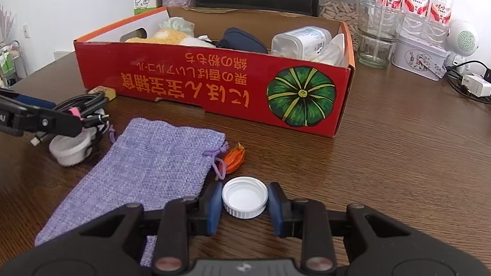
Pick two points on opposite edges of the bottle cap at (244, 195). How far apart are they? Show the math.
Actual size ≈ 2.6 cm
Edges: (244, 176), (244, 219)
Apparent size = 219 - 176 = 43 px
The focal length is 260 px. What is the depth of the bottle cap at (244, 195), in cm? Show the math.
Depth = focal length · actual size / apparent size = 260 · 2.6 / 43 = 15.7 cm
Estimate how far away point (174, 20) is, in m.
0.393
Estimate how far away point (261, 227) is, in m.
0.150
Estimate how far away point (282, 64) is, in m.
0.202
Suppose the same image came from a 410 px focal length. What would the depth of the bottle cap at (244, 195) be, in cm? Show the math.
Depth = focal length · actual size / apparent size = 410 · 2.6 / 43 = 24.8 cm
